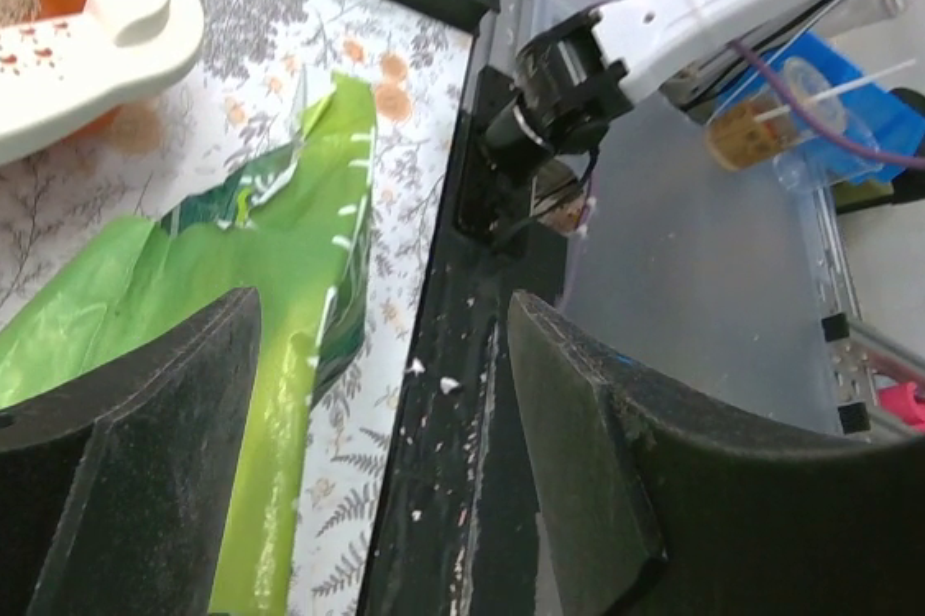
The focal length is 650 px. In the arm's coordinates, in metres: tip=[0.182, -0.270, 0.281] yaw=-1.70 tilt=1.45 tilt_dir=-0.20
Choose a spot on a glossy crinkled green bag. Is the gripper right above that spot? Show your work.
Glossy crinkled green bag: at (283, 229)
Going straight down, the gripper lands at: (300, 374)
Error right in the picture ≈ -0.004 m
Error up in the picture ≈ 0.058 m
Picture right, in the arm's axes = (cos(yaw), sin(yaw)) = (cos(-1.70), sin(-1.70)) = (-0.129, -0.992)
Picture up, in the arm's axes = (-sin(yaw), cos(yaw)) = (0.992, -0.129)
Move = error right * picture right + error up * picture up = -0.004 * (-0.129, -0.992) + 0.058 * (0.992, -0.129) = (0.058, -0.004) m
Target = tip + move = (0.182, -0.270) + (0.058, -0.004) = (0.240, -0.274) m
Distance to move = sqrt(0.058^2 + (-0.004)^2) = 0.058 m
Lined up (within 0.02 m)? 0.058 >= 0.02, so no
